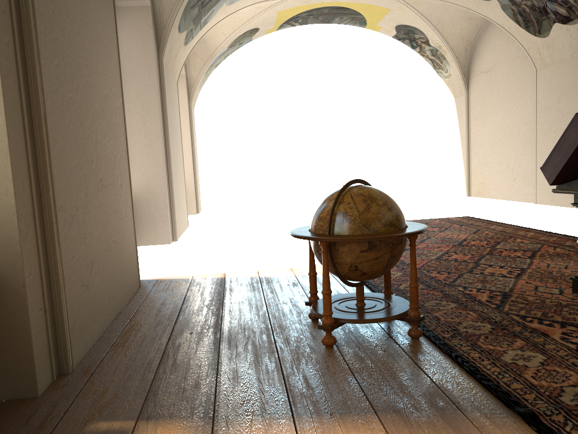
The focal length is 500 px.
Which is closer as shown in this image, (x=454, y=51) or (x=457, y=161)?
(x=454, y=51)

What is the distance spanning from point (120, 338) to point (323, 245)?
7.46 feet

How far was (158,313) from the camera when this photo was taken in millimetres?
5771

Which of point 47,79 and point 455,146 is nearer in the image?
point 47,79

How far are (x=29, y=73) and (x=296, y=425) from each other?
3229mm

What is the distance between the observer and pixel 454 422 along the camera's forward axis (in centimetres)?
302

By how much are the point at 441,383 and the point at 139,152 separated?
30.3 ft

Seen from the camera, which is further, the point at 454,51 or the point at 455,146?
the point at 455,146

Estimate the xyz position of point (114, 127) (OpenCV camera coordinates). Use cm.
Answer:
(-220, -124, 629)

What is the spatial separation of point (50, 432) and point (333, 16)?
19659mm

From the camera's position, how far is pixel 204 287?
22.8ft

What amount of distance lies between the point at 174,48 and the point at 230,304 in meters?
8.72

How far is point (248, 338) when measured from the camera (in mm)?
4727

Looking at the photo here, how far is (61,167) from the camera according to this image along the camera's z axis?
168 inches

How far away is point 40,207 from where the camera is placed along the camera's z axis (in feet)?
13.0

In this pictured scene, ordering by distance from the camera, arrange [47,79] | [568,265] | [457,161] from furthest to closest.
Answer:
[457,161] > [568,265] > [47,79]

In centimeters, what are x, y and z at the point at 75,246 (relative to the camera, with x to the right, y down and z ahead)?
(-192, 17, 450)

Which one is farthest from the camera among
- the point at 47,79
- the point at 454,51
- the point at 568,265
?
the point at 454,51

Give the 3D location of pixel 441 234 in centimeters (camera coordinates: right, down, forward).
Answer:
(321, 15, 1054)

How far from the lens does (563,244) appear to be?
857 cm

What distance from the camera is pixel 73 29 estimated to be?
485cm

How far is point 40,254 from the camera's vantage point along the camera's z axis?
387 cm

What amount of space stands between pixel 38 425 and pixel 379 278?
4605 mm
